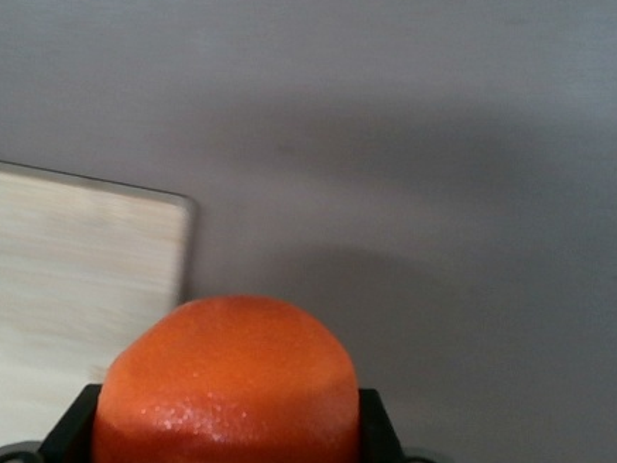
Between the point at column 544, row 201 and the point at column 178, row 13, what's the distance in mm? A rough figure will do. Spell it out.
One hundred seventy-seven millimetres
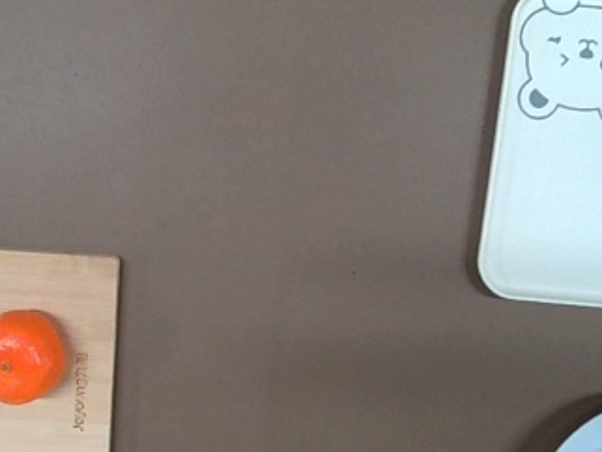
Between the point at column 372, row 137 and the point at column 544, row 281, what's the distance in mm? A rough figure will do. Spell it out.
One hundred ninety-five millimetres
